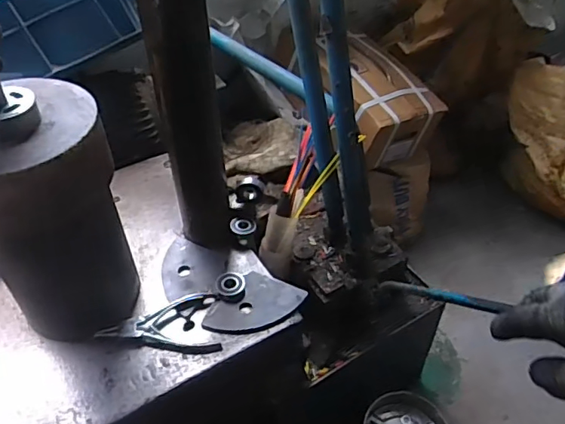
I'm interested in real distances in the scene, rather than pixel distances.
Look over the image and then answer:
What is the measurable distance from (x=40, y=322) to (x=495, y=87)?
115.5 centimetres

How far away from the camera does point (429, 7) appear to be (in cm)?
113.8

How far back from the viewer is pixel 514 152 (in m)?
1.380

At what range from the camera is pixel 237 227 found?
0.704 metres

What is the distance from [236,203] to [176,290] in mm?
145

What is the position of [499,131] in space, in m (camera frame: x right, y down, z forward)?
(0.599, -0.222, 1.417)

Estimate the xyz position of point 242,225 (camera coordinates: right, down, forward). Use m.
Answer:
(-0.054, 0.019, 0.706)

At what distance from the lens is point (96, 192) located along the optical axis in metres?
0.488

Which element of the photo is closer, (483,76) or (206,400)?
(206,400)

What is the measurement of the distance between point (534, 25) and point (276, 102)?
0.565 metres

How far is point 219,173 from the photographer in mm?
654

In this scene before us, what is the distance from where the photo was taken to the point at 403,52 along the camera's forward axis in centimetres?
126.1

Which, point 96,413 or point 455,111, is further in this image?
point 455,111

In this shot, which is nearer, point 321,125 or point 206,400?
point 321,125

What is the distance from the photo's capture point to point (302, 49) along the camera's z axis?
63.9 cm

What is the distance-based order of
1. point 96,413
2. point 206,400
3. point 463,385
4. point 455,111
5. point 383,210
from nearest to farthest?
point 96,413
point 206,400
point 463,385
point 383,210
point 455,111

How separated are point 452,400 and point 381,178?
0.495m

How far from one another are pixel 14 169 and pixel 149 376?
265mm

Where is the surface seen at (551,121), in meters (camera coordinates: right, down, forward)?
(0.616, -0.208, 1.171)

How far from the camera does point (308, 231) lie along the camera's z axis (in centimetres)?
84.6

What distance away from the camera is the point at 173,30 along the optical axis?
0.498m

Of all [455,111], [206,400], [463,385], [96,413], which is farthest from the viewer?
[455,111]

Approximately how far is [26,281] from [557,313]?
472 millimetres
